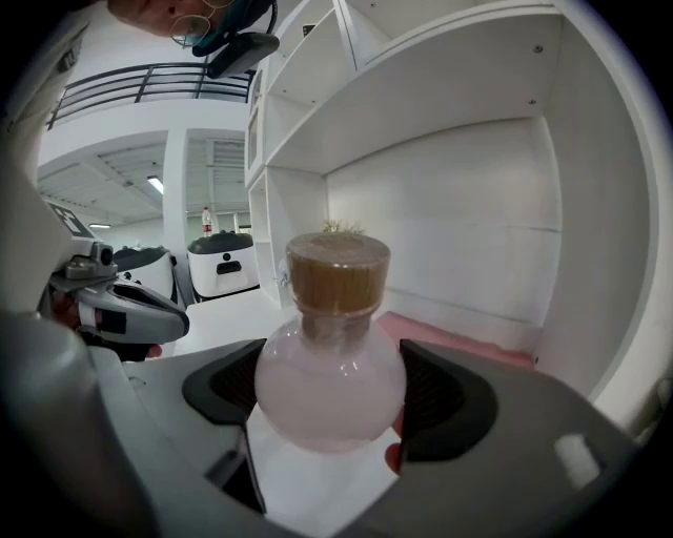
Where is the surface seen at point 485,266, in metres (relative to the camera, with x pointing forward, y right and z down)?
(0.305, 0.363, -0.001)

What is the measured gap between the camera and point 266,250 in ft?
2.691

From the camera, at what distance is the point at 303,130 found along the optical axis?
32.9 centimetres

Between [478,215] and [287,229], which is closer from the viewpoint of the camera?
[478,215]

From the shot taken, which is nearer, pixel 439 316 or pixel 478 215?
pixel 478 215

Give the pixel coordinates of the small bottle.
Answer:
(329, 378)

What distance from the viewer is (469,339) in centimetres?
31.9

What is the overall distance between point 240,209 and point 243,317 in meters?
5.241

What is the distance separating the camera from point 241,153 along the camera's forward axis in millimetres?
2343

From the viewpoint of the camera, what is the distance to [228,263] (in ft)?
3.635

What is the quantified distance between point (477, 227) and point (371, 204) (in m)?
0.343

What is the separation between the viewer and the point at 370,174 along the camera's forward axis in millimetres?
512

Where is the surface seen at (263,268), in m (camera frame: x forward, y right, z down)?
(0.853, -0.414, 0.009)

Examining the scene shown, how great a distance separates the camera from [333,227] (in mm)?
659

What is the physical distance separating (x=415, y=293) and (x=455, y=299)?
0.123 meters

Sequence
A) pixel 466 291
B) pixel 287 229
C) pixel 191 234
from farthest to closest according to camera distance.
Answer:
pixel 191 234 > pixel 287 229 > pixel 466 291

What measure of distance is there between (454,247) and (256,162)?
0.776 metres

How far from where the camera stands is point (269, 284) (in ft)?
2.766
